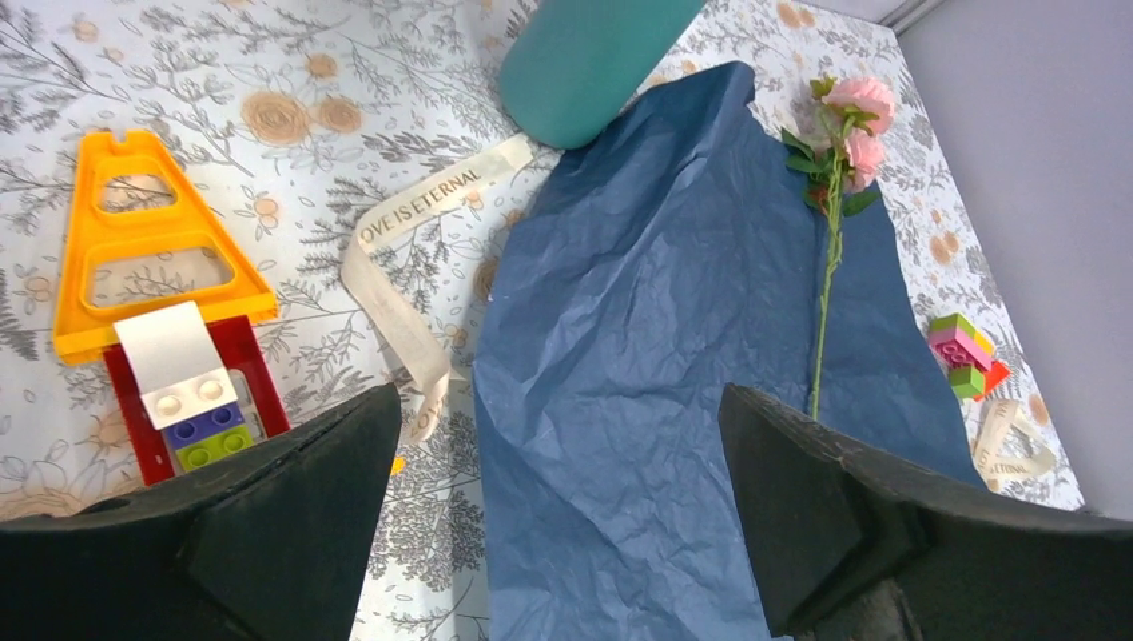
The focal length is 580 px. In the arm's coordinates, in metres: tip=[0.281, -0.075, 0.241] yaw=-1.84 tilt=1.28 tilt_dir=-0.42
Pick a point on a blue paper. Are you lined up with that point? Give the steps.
Blue paper: pixel (655, 306)
Where the gripper would land if lowered straight down: (389, 484)
Error right in the image ≈ 0.185 m
Error up in the image ≈ 0.144 m
Image right, in the arm's axes = (cos(yaw), sin(yaw)) = (cos(-1.84), sin(-1.84)) = (-0.266, -0.964)
Image up, in the arm's axes = (-sin(yaw), cos(yaw)) = (0.964, -0.266)
Move = error right × image right + error up × image up = 0.185 × (-0.266, -0.964) + 0.144 × (0.964, -0.266) = (0.090, -0.217) m
Goal = tip + move = (0.281, -0.075) + (0.090, -0.217) = (0.371, -0.292) m
Length of the move = √(0.090² + (-0.217)²) = 0.235 m
Lined up (within 0.02 m)? 0.235 ≥ 0.02, so no
